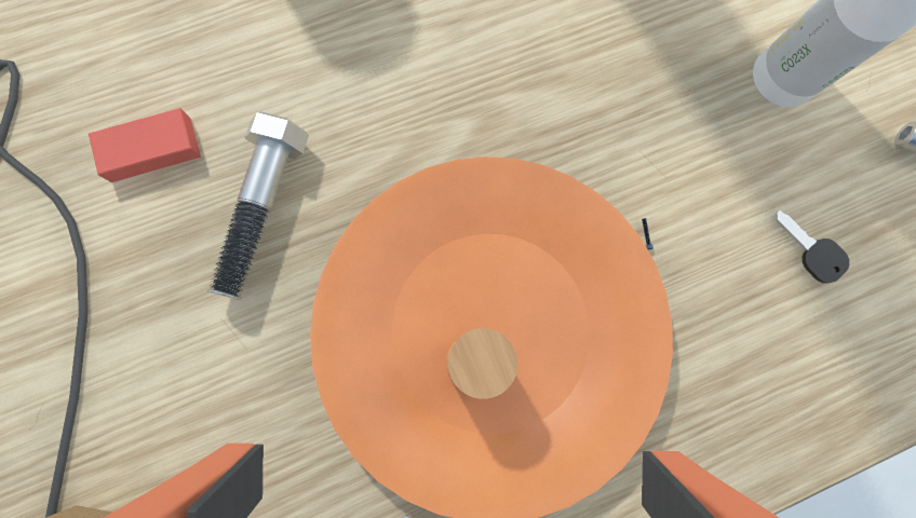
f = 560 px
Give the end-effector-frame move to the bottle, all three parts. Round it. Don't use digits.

Right twenty-one centimetres / up eighteen centimetres / forward fifteen centimetres

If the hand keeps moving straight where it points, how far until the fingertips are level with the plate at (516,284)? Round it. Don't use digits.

Eighteen centimetres

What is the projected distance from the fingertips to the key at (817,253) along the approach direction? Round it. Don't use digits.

Nineteen centimetres

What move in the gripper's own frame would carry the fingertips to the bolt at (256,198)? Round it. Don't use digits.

Left eleven centimetres / up nine centimetres / forward sixteen centimetres

